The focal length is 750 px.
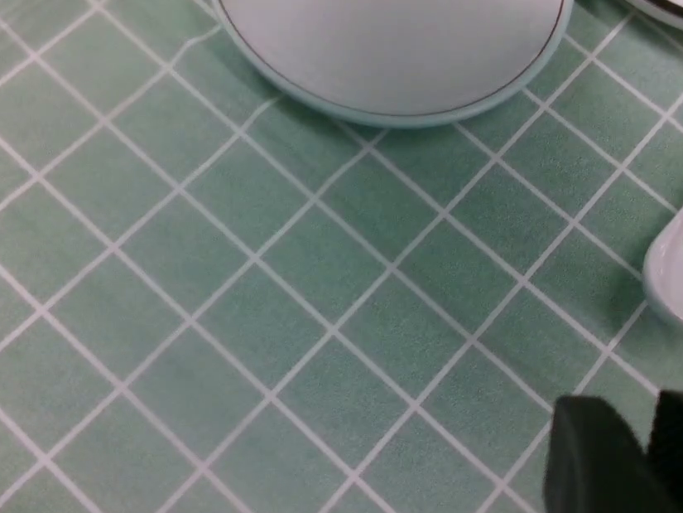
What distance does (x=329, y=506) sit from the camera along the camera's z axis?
0.307m

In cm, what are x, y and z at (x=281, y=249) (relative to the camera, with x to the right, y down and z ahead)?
(-2.7, -0.3, 33.9)

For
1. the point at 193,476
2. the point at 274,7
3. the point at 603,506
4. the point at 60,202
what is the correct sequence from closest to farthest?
the point at 603,506 < the point at 193,476 < the point at 60,202 < the point at 274,7

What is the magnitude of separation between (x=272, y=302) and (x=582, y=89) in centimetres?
19.1

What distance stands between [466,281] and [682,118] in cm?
14.6

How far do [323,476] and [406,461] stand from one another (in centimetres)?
3.5

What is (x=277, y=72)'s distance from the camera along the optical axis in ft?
1.137

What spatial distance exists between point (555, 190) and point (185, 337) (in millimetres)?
186

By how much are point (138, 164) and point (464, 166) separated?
15.2 cm

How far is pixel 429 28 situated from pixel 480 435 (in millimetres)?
192

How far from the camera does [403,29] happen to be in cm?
36.2

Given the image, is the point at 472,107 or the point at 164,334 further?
the point at 472,107

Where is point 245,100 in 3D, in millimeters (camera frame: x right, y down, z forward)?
(-46, -75, 361)

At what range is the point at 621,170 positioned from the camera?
0.366m

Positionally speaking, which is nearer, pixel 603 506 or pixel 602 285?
pixel 603 506

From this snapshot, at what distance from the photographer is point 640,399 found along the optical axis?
0.332 meters

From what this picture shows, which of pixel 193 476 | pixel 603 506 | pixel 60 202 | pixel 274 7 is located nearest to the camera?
pixel 603 506

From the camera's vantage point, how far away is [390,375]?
326 mm

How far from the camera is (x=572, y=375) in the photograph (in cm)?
33.2

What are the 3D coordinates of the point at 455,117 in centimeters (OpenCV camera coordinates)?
(5.3, -6.4, 34.6)

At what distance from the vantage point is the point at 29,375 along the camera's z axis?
1.030ft

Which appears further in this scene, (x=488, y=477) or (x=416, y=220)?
(x=416, y=220)

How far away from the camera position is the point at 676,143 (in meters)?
0.373
